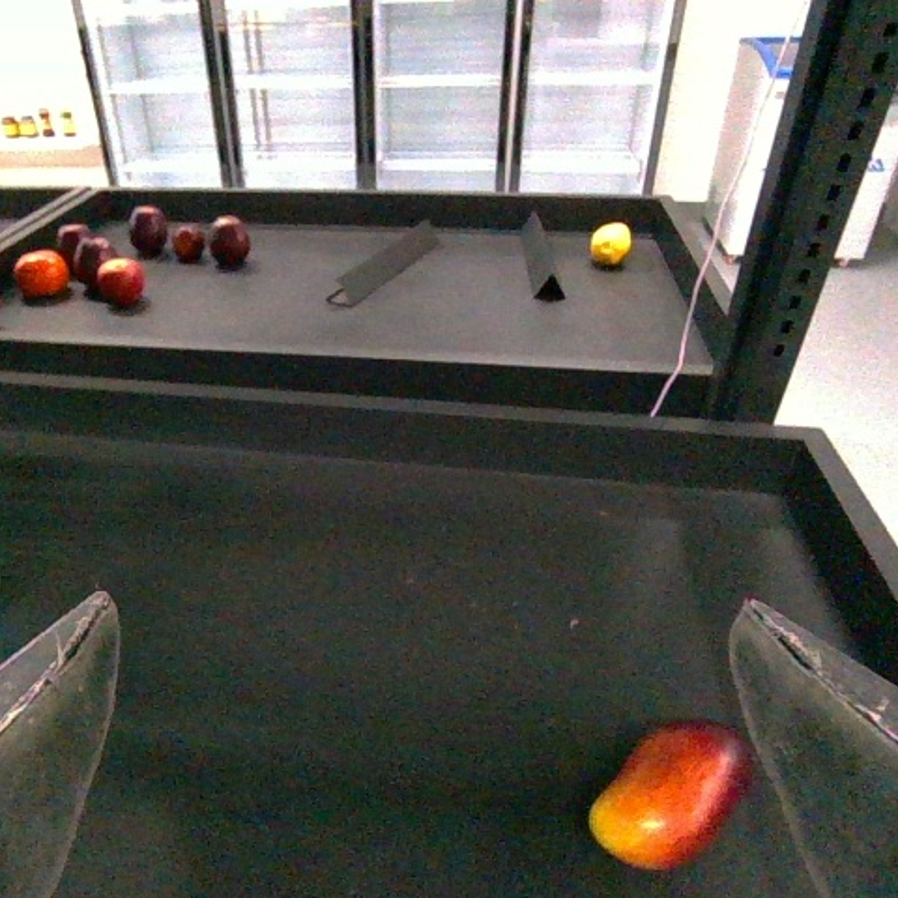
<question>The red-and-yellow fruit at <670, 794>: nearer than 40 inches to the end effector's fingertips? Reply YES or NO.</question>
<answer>YES.</answer>
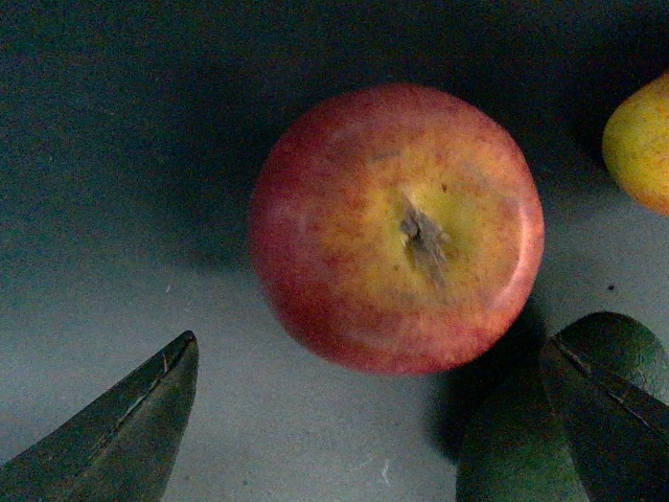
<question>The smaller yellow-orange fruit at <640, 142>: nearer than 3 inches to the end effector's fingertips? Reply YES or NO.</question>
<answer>NO.</answer>
